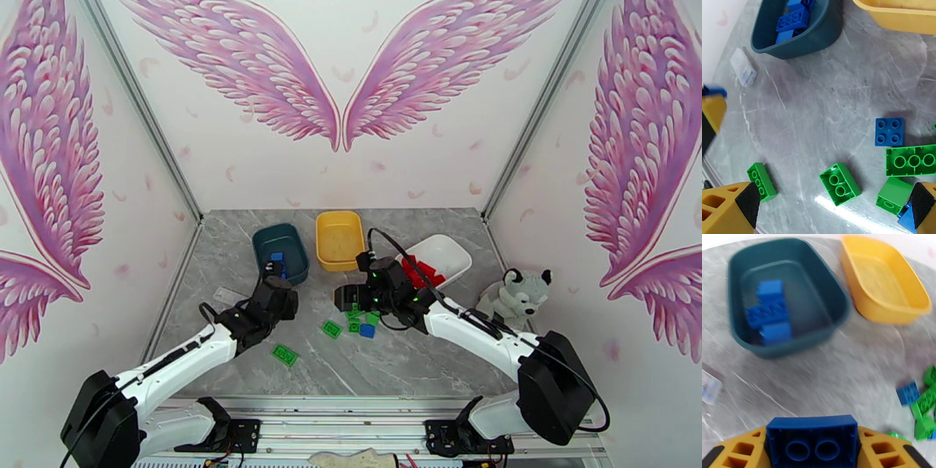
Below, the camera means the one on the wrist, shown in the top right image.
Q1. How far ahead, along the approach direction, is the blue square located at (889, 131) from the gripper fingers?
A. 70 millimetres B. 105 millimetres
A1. B

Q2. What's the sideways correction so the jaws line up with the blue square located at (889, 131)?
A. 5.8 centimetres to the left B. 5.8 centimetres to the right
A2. B

